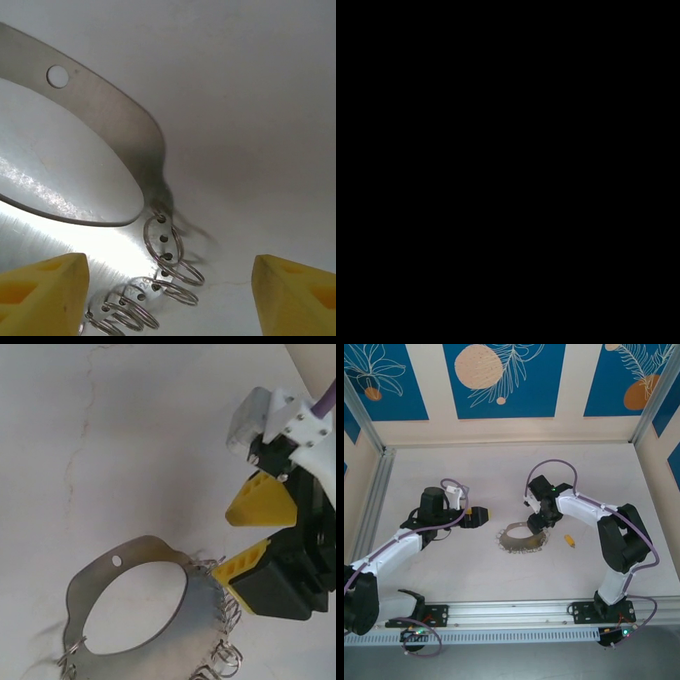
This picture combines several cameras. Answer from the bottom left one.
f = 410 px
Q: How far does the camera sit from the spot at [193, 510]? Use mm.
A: About 375 millimeters.
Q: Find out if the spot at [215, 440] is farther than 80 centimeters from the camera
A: no
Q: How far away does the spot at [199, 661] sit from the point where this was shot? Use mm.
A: 307 millimeters or so.
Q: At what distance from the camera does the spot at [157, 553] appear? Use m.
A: It's 0.321 meters away.
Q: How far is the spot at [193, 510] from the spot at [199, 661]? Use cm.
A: Roughly 13.5 centimeters in a straight line.
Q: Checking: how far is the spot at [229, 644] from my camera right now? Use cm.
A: I'd say 33.6 centimeters.
